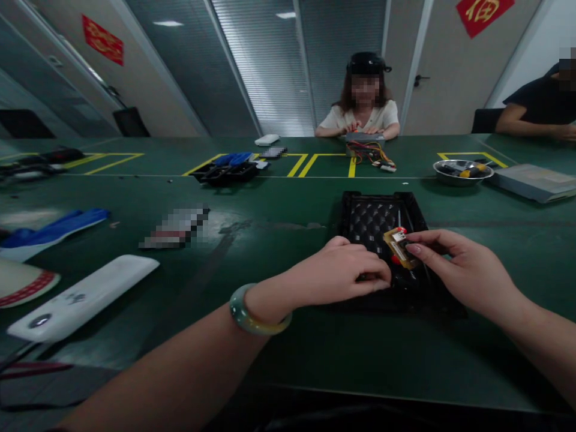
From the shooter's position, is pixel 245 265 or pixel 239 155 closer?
pixel 245 265

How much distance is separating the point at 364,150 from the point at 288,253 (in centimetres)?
60.2

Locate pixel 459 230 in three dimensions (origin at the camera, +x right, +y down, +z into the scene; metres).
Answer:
(0.357, 0.040, 0.311)

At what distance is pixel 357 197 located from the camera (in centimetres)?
46.5

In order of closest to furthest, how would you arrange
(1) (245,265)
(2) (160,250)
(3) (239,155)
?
(1) (245,265) → (2) (160,250) → (3) (239,155)

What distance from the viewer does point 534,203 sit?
0.33 metres

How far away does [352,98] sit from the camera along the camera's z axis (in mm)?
981

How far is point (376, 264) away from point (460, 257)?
93 mm

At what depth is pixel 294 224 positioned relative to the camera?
445mm

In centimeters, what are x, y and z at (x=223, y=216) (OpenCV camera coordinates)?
(-15.4, 0.4, 54.3)

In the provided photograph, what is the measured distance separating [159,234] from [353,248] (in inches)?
18.44

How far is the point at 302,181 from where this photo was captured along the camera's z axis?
64.6 cm

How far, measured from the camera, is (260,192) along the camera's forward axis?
62.4 cm

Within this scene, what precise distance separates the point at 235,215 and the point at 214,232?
0.260 ft

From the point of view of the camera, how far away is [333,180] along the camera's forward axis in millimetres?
604

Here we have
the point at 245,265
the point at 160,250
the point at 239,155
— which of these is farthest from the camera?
the point at 239,155

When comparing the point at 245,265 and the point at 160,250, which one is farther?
the point at 160,250

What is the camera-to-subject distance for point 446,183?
466mm

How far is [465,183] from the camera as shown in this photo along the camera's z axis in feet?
1.47

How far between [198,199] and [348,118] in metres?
1.07

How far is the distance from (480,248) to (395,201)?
1.013ft

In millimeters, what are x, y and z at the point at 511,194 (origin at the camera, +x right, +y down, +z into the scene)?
(614, -82, 370)
